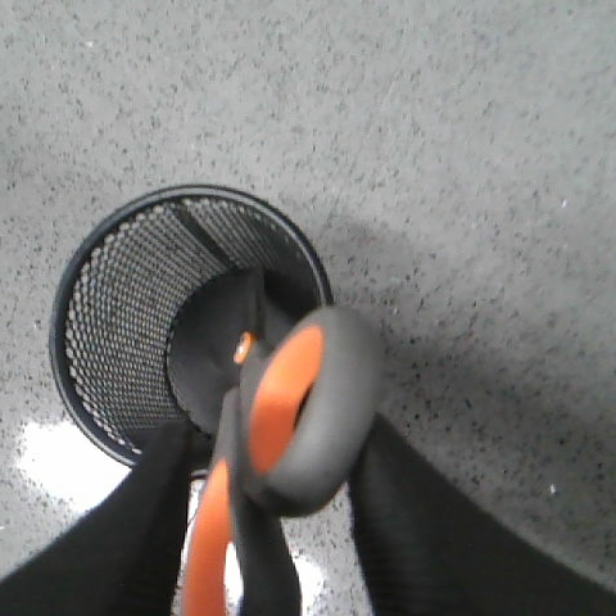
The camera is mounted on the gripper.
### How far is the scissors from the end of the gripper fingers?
2.2 cm

